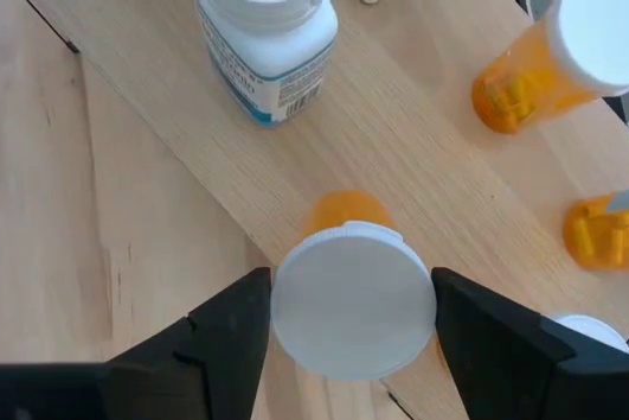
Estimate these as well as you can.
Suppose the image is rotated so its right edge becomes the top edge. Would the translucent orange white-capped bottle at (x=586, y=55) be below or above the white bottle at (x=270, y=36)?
above

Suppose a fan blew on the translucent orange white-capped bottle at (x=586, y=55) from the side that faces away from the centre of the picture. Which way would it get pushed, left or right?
left

